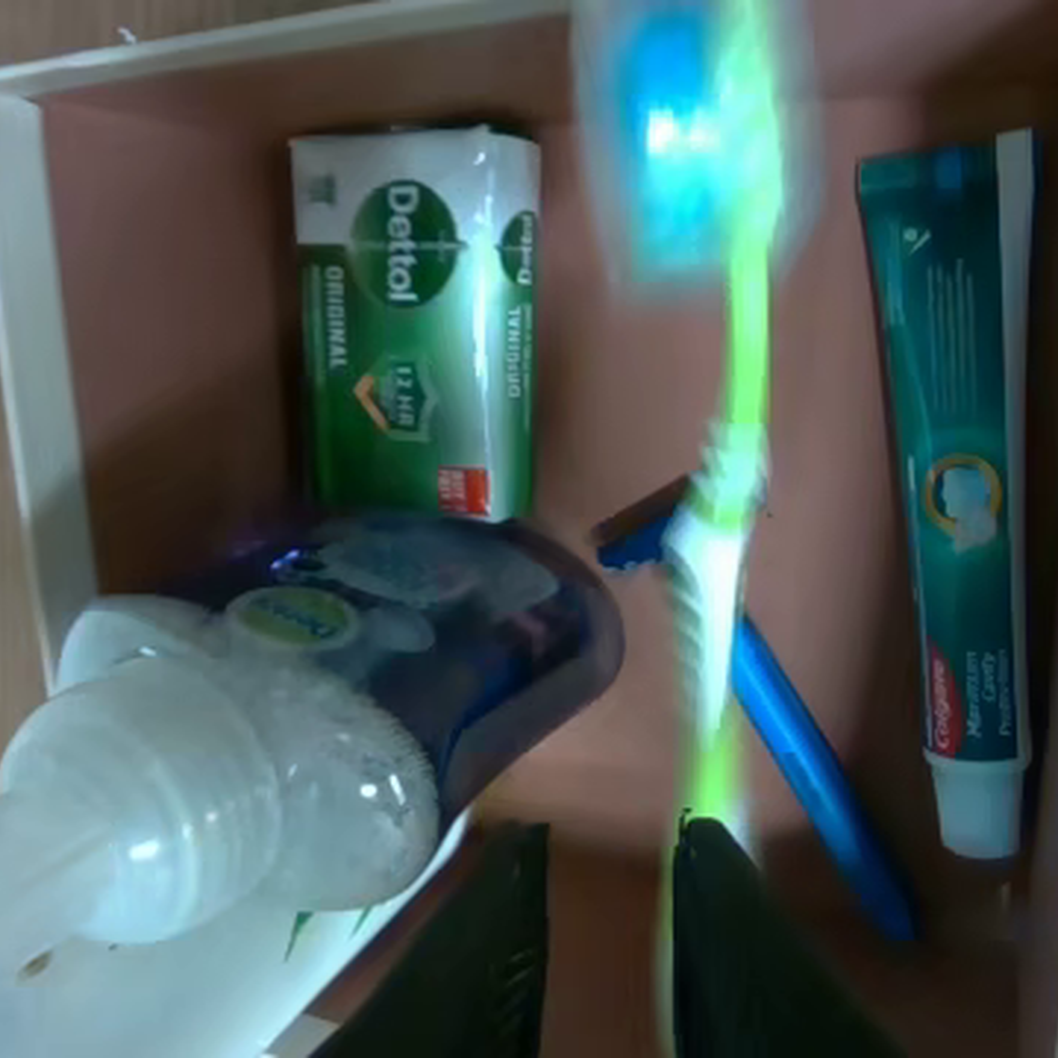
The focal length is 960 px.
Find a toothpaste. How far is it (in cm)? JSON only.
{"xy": [947, 195], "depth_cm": 18.3}
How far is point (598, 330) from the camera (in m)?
0.225
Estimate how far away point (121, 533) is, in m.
0.208
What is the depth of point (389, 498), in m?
0.225
